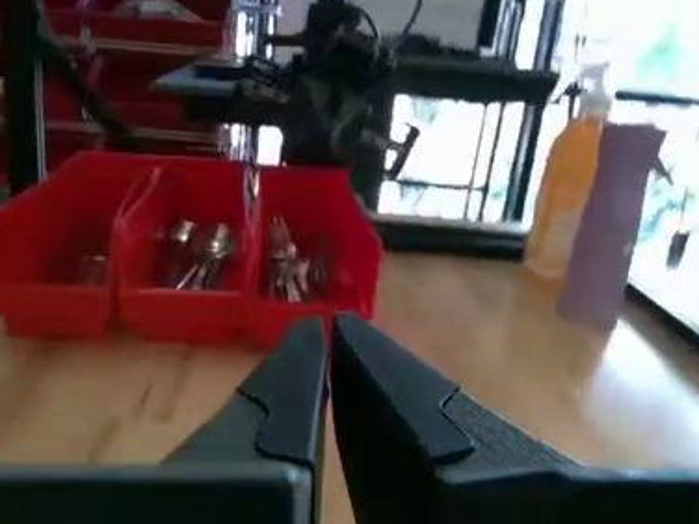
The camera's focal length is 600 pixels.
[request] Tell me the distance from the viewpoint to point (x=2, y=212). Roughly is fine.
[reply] Approx. 461 mm.
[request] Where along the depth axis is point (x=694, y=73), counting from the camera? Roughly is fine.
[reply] Approx. 3274 mm.
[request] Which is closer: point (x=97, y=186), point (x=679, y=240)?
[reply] Point (x=97, y=186).
